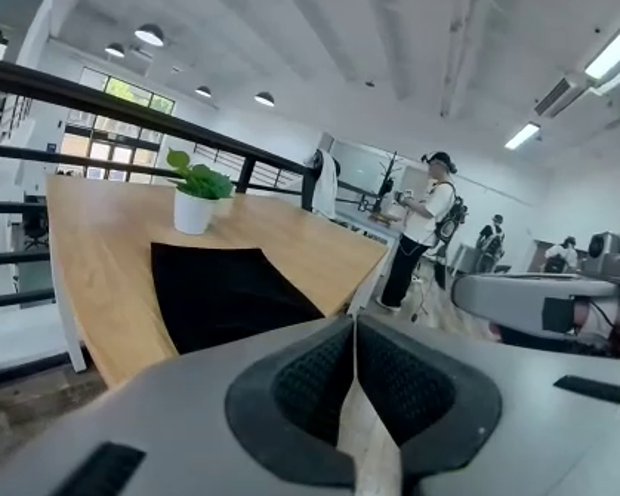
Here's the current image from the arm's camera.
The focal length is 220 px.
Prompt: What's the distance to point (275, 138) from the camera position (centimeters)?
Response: 559.3 centimeters

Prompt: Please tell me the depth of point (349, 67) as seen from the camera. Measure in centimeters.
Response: 393.9 centimeters

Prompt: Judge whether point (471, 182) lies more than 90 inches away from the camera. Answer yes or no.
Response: yes

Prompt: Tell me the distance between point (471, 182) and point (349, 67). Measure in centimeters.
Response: 388.2 centimeters

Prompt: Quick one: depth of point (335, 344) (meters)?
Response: 0.097 meters

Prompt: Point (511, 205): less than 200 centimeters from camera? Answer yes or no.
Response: no

